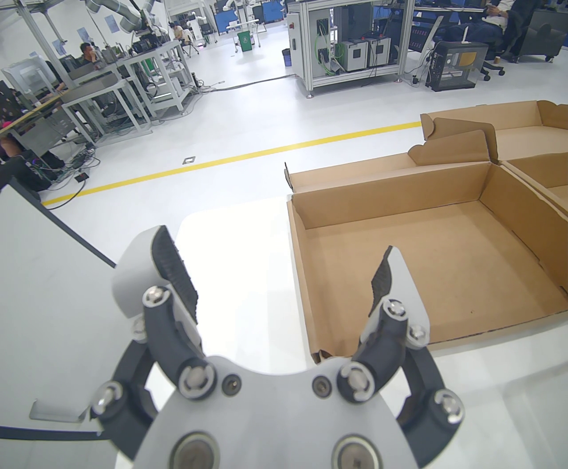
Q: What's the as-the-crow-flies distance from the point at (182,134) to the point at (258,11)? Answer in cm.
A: approx. 511 centimeters
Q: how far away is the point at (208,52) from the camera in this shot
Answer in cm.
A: approx. 537 centimeters
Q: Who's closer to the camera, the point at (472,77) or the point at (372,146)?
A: the point at (372,146)
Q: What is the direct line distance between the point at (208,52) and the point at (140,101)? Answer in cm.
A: approx. 363 centimeters
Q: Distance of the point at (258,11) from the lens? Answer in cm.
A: approx. 507 centimeters
